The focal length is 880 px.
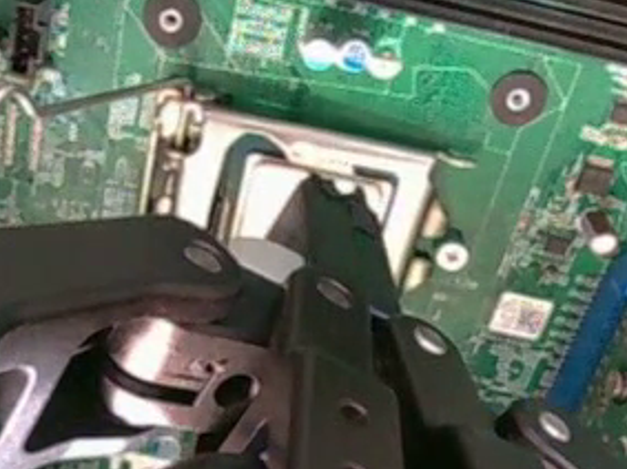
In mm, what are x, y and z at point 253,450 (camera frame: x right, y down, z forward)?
(-7, 24, 96)

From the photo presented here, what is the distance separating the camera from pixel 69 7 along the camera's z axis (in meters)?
0.18

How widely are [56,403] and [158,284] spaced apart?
0.065 ft

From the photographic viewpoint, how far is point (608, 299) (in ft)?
0.68

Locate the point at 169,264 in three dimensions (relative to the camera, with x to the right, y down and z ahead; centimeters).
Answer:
(-1.8, 0.4, 10.8)

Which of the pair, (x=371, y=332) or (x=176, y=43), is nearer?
(x=371, y=332)

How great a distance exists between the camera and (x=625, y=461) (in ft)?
0.61

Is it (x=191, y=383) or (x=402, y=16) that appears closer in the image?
(x=191, y=383)

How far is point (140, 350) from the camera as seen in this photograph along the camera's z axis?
0.11 metres

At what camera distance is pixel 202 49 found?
18.8cm

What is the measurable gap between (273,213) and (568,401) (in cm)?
8.7

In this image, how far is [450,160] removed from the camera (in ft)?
0.64

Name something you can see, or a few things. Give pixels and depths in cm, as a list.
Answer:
- cpu (253,202): 19.6 cm

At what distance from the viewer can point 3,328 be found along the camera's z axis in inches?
3.29

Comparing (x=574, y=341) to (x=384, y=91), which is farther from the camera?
(x=574, y=341)

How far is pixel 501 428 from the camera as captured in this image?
11.9 centimetres

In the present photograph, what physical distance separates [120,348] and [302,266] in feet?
0.10

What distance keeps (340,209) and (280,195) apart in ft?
0.14
